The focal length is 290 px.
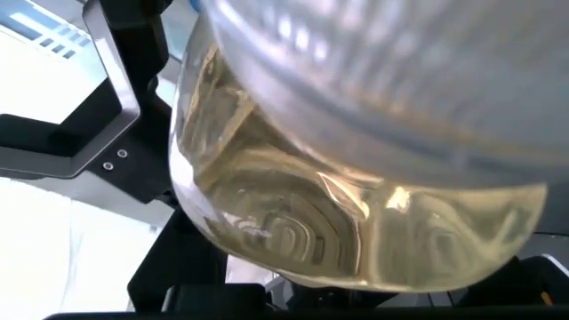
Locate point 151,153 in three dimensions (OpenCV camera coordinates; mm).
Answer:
(-120, -5, 262)

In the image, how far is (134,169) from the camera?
26.5 centimetres

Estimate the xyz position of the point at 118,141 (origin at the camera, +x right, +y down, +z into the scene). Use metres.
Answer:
(-0.142, -0.015, 0.249)

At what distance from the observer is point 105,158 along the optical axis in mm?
255

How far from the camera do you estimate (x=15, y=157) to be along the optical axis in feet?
0.74

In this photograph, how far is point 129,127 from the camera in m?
0.23

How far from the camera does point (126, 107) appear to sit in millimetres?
224

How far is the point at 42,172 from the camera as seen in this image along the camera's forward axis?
0.755 ft

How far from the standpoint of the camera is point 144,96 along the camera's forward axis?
233 mm

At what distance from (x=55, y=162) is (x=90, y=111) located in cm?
5.2

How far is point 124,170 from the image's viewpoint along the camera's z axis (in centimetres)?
26.4

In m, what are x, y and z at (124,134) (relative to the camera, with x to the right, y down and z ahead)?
(-0.136, -0.021, 0.247)

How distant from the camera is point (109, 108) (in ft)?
0.75

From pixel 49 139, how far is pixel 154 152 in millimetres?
80

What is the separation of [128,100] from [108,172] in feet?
0.27
